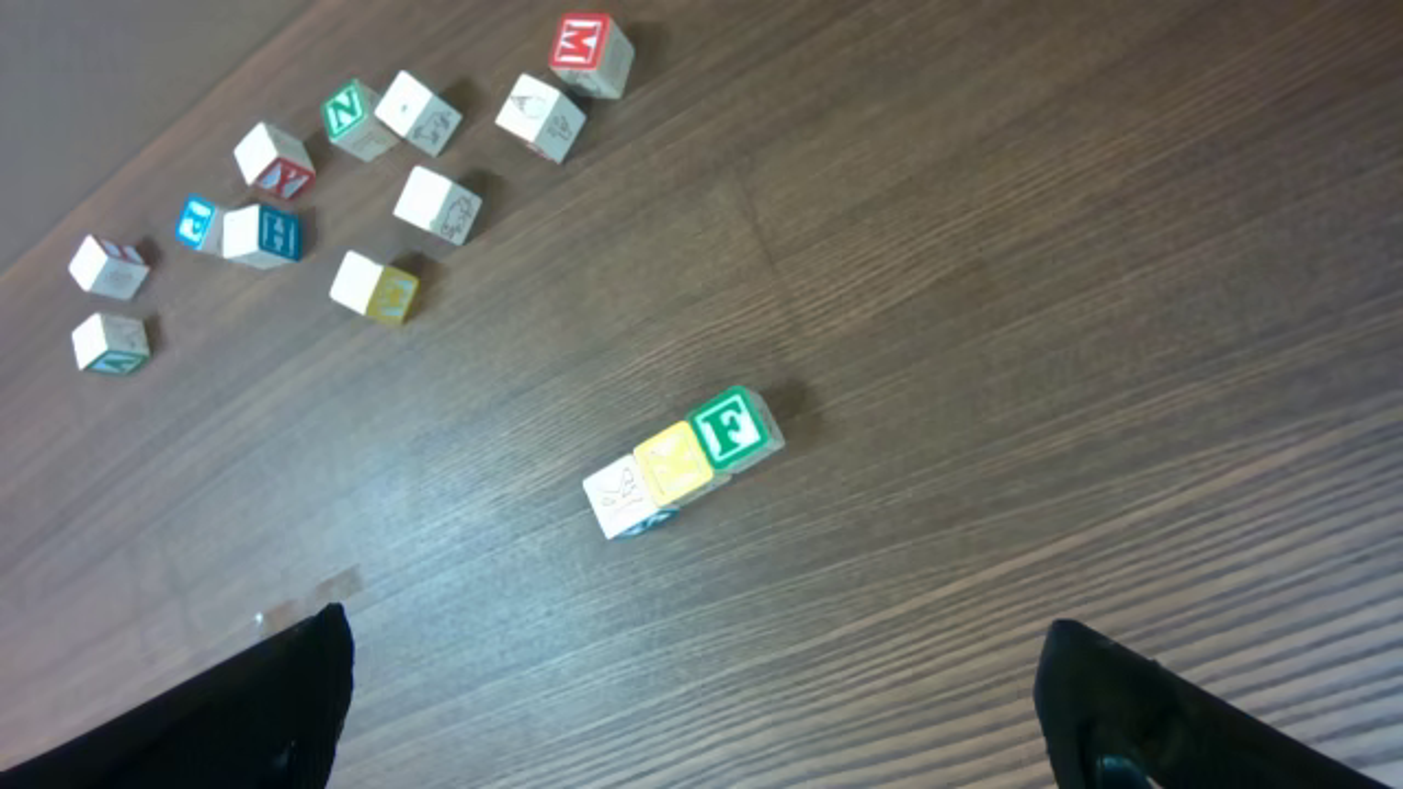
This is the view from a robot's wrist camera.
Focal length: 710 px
1. Filling the blank in 'the yellow cube seen at 680,478 is to the ___ of the pale whitish wooden letter cube seen at 435,207', which word makes it true, right or left?
right
2. Filling the blank in 'the pale whitish wooden letter cube seen at 435,207 is to the ___ of the yellow cube seen at 680,478', which word makes it true, right or left?
left
